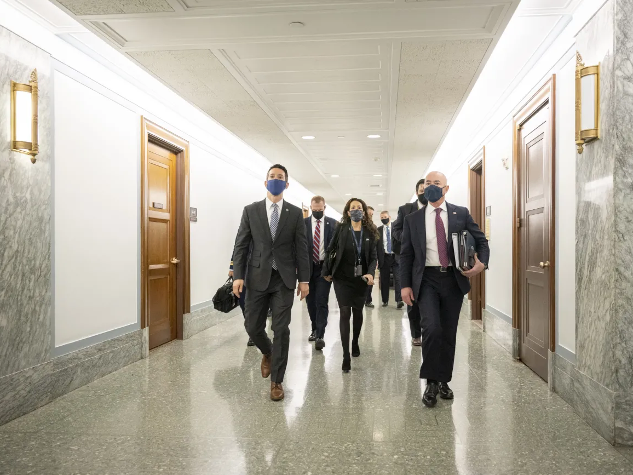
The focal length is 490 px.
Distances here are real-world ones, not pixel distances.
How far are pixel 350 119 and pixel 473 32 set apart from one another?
2854 millimetres

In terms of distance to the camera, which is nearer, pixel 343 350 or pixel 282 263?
pixel 282 263

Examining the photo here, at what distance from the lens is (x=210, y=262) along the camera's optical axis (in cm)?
711

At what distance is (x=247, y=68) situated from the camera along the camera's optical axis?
455 cm

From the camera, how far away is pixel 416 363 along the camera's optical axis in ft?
15.3

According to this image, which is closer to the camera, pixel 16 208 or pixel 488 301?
pixel 16 208

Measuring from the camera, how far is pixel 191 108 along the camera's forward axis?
20.5 ft

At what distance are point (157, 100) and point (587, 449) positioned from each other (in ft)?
17.0

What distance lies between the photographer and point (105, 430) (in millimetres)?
3049

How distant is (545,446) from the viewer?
271 cm

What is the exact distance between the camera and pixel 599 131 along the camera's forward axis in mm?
2924

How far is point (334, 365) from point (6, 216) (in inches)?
116

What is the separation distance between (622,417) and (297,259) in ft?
7.61

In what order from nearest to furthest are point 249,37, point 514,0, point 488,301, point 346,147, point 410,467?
point 410,467 → point 514,0 → point 249,37 → point 488,301 → point 346,147

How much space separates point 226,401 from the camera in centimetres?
359

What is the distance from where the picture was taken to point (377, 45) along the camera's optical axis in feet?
13.2

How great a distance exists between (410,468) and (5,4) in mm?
3844

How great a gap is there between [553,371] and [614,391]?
40.6 inches

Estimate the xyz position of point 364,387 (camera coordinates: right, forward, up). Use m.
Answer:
(0.39, 3.89, -1.20)

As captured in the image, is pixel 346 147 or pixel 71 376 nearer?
pixel 71 376

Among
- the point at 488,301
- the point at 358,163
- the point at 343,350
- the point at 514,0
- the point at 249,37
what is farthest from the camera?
the point at 358,163

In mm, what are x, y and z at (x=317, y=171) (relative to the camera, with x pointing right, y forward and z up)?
(20, 11095, 1501)

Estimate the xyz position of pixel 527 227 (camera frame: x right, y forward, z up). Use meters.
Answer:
(2.01, 4.61, 0.09)
